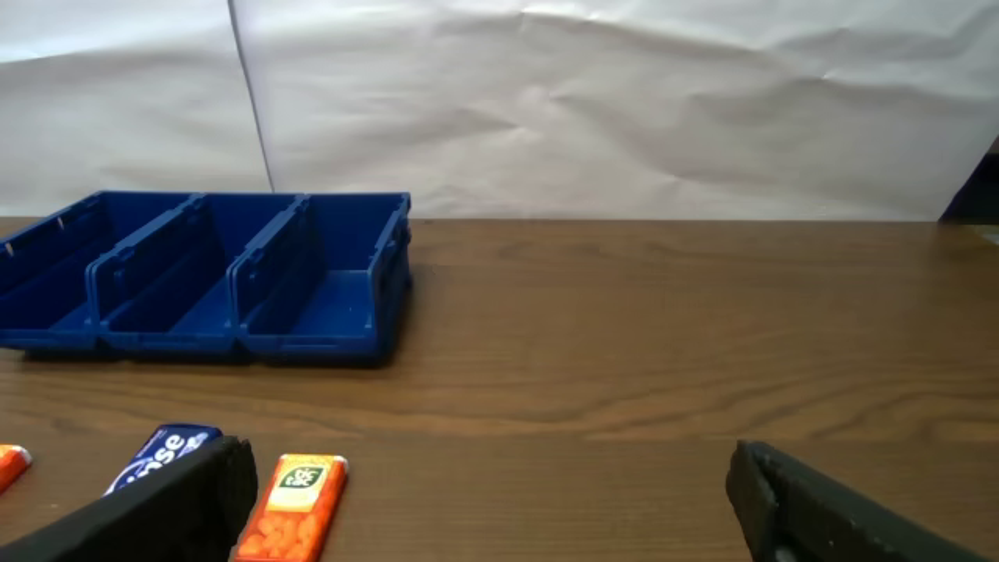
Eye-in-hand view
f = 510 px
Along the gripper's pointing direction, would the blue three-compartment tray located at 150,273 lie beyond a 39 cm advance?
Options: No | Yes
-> No
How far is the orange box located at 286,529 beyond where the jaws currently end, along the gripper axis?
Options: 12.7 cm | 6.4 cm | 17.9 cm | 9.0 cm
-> 9.0 cm
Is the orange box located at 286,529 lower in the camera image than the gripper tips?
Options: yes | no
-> yes
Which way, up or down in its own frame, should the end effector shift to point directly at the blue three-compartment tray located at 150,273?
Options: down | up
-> down
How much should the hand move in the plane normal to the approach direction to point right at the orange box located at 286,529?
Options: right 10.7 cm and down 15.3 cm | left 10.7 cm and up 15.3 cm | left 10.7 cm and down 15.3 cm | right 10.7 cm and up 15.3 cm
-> left 10.7 cm and down 15.3 cm
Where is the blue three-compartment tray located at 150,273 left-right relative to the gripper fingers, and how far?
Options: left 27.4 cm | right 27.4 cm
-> left 27.4 cm
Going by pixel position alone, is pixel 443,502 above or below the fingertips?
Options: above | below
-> below
